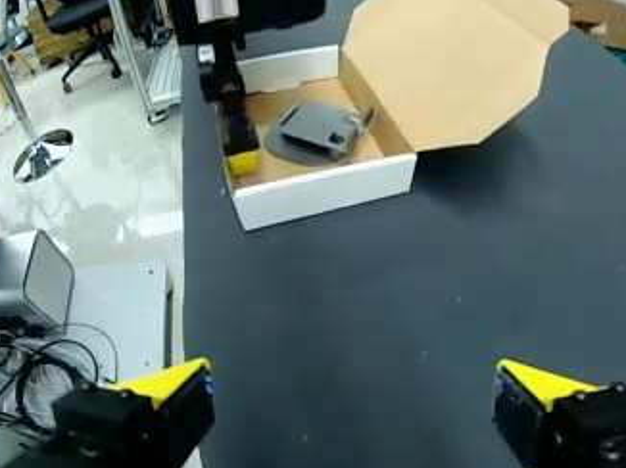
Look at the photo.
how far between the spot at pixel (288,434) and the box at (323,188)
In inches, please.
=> approximately 7.0 inches
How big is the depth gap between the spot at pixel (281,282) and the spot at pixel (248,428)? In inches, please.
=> approximately 2.5 inches
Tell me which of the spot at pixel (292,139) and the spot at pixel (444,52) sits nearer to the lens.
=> the spot at pixel (444,52)
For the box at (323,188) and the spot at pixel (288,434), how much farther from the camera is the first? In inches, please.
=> approximately 3.1 inches
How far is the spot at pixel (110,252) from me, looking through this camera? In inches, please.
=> approximately 51.1 inches
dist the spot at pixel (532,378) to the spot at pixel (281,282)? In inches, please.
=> approximately 8.6 inches
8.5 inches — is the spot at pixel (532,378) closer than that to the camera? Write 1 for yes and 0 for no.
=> 1
